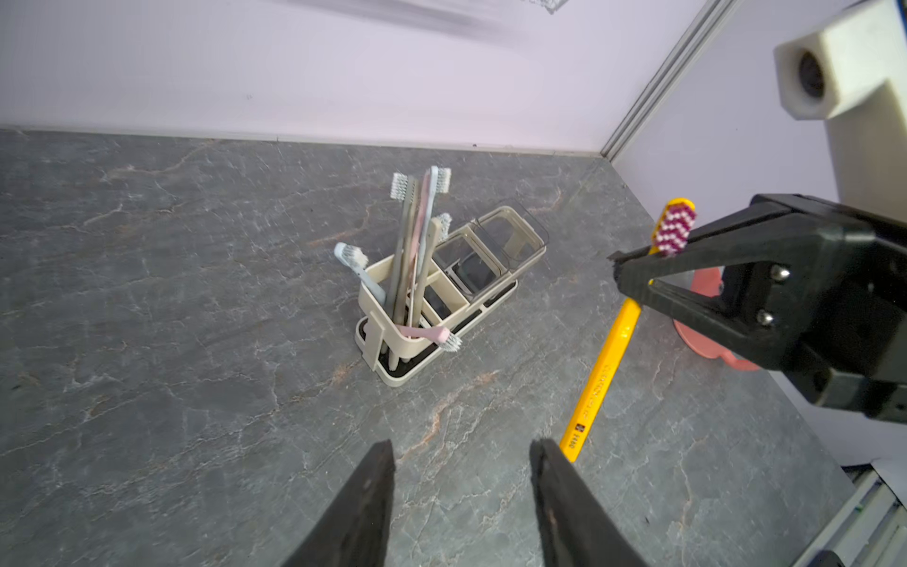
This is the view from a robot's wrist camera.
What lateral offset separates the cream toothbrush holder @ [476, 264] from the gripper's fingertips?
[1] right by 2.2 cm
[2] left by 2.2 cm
[1] right by 2.2 cm
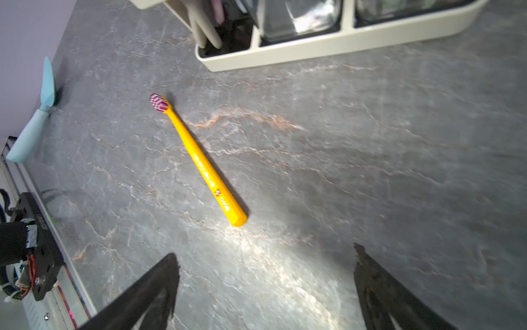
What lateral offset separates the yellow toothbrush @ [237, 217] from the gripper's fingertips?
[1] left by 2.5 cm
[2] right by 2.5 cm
[1] left by 2.5 cm
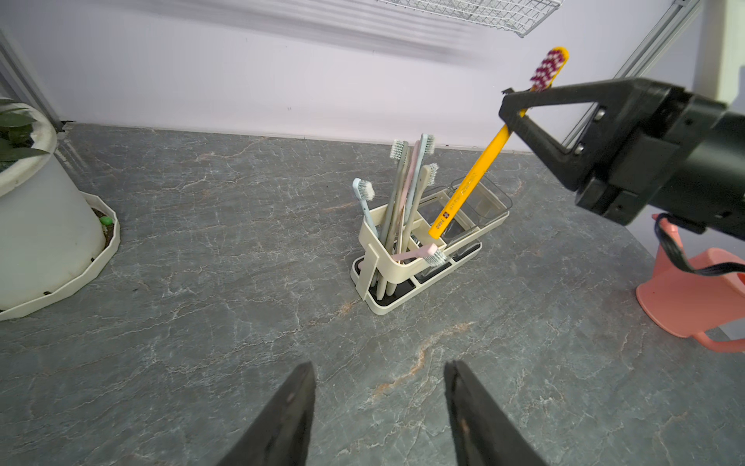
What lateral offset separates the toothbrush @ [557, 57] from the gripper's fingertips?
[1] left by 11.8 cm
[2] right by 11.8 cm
[2] right by 11.8 cm
